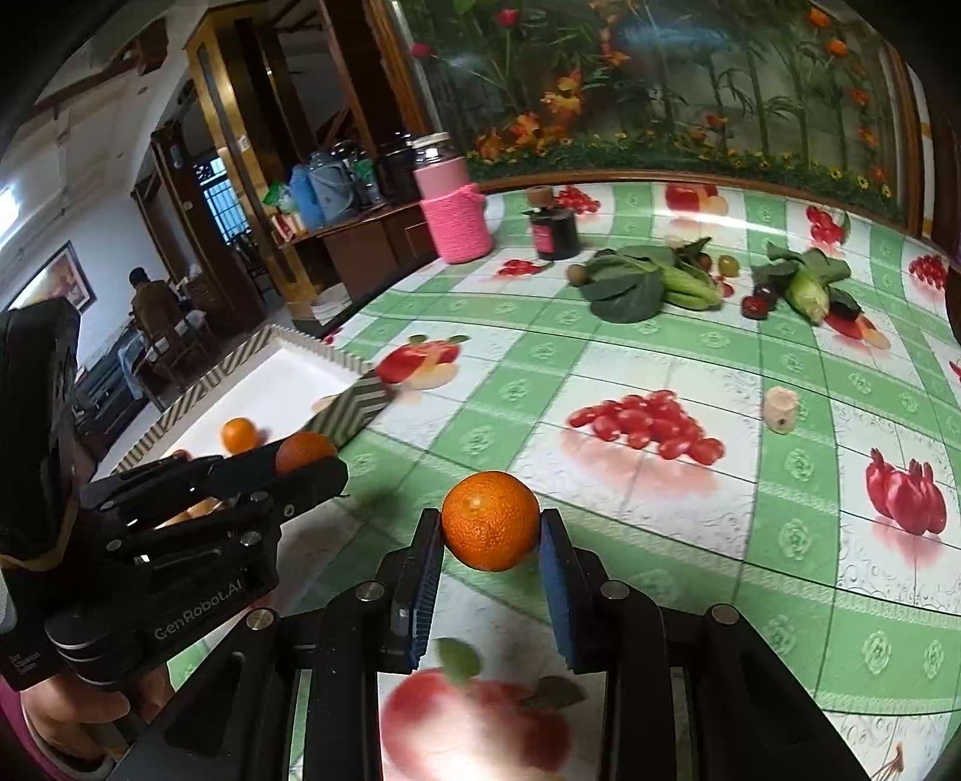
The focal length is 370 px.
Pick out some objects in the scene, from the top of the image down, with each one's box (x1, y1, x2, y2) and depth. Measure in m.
- pink bottle: [411, 133, 493, 263]; 0.413 m
- blue plastic jug: [289, 164, 326, 229]; 1.405 m
- green leafy vegetable: [590, 269, 664, 323]; 0.277 m
- green leafy vegetable: [580, 273, 640, 302]; 0.308 m
- dark red fruit: [567, 407, 598, 428]; 0.224 m
- dark red fruit: [615, 409, 653, 434]; 0.212 m
- dark red fruit: [592, 415, 620, 442]; 0.213 m
- dark red fruit: [649, 418, 681, 442]; 0.200 m
- dark red fruit: [626, 431, 652, 450]; 0.200 m
- dark red fruit: [658, 437, 690, 460]; 0.189 m
- dark red fruit: [687, 438, 725, 466]; 0.181 m
- green leafy vegetable: [434, 637, 482, 685]; 0.137 m

